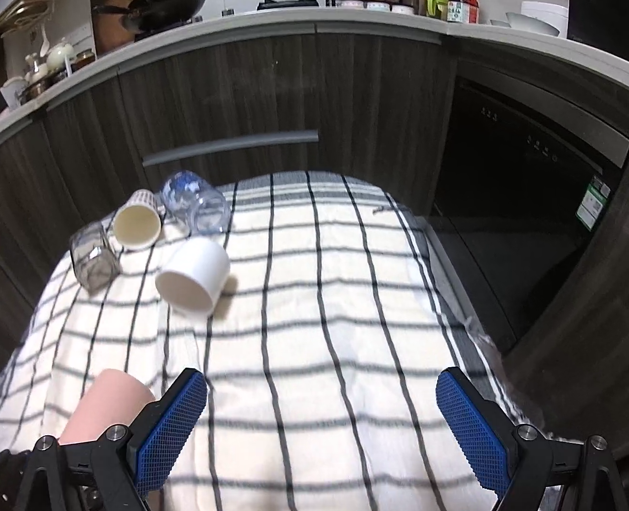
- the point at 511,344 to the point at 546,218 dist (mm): 320
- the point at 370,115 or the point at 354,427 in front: point at 354,427
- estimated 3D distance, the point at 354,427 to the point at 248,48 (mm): 867
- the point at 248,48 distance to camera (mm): 648
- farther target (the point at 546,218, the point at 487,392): point at 546,218
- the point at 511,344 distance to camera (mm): 570
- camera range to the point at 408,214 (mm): 415
